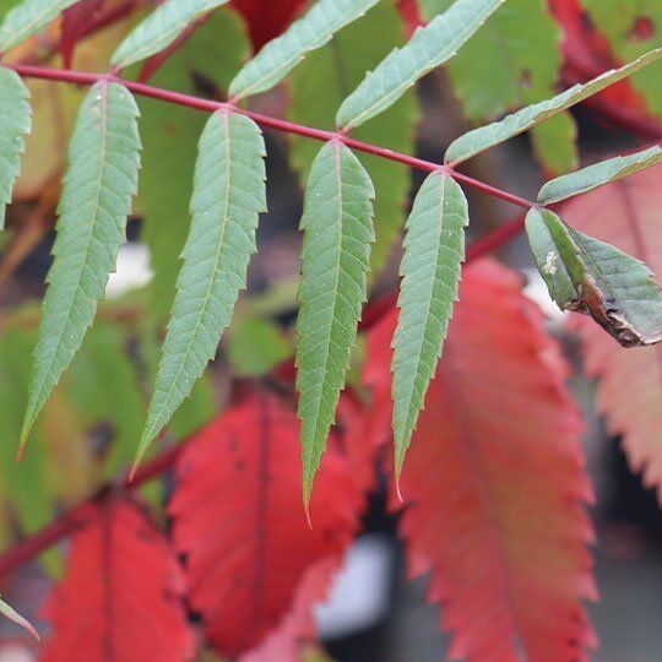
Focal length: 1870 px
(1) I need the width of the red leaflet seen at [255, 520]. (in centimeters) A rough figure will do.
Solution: 5 cm
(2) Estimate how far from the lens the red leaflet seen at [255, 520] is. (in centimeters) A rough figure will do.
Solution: 51 cm
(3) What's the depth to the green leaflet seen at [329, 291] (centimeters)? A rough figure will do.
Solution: 39 cm
